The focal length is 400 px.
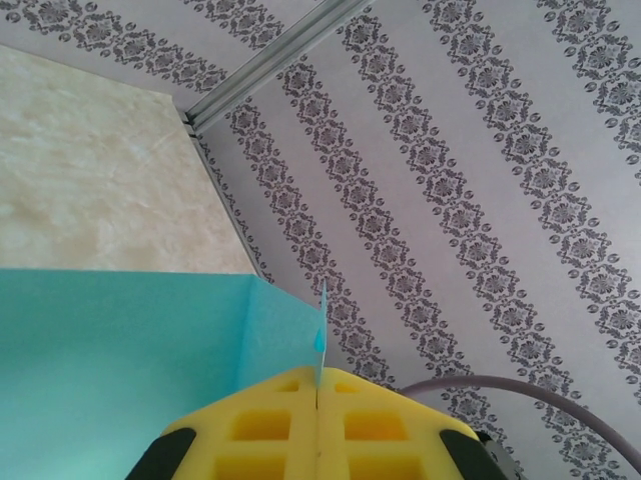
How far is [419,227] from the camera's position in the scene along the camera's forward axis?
2.196ft

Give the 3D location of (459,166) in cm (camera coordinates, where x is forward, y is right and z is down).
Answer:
(63.4, 23.4, -12.4)

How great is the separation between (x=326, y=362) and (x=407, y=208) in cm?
33.1

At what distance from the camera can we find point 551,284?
60.4 centimetres

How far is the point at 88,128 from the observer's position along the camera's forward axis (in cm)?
50.7

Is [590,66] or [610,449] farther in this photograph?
[610,449]

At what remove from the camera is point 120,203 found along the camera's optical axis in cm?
49.8

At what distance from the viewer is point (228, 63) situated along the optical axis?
70.2 centimetres

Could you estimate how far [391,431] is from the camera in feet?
0.232

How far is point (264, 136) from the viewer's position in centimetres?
75.2

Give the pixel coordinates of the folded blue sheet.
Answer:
(120,350)

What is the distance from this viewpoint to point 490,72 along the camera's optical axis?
0.602 meters

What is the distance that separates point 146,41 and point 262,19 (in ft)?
0.638

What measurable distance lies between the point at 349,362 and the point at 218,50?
23.62 inches

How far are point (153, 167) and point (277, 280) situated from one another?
31.5 centimetres

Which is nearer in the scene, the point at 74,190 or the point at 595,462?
the point at 74,190

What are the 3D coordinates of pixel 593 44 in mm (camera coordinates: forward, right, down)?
(550, 394, -281)

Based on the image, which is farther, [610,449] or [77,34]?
[610,449]
